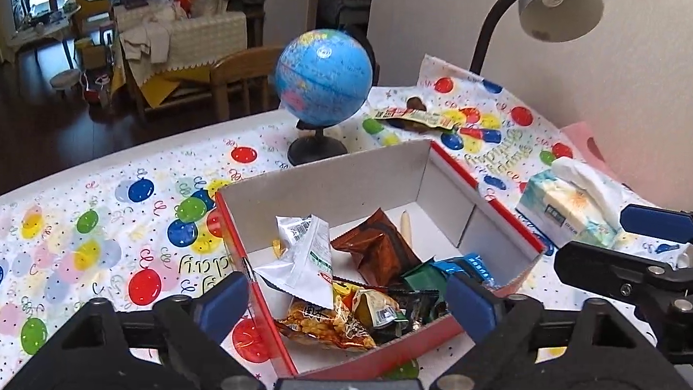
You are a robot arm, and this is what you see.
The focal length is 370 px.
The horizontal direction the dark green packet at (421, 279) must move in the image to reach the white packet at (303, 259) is left.
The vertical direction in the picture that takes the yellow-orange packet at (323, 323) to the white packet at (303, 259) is up.
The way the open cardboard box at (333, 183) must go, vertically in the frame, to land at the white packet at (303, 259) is down.
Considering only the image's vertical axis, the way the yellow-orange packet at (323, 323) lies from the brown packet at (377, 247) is down.
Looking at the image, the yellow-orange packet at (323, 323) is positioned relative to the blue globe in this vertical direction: down.
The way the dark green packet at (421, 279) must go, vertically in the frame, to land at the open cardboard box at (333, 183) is up.
